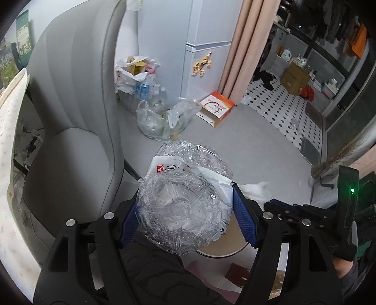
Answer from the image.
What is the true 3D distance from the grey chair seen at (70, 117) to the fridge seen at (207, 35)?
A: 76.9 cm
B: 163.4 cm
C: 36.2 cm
A
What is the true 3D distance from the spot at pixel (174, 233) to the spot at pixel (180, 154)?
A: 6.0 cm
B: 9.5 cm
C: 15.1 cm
A
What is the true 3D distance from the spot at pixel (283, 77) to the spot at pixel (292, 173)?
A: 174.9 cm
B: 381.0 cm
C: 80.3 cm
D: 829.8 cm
A
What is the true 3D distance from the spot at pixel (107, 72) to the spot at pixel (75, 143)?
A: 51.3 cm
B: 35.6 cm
B
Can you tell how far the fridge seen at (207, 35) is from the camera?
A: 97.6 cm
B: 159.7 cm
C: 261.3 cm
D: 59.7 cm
D
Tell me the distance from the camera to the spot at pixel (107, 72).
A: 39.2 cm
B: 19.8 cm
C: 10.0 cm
B
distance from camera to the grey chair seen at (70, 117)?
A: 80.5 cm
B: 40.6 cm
B
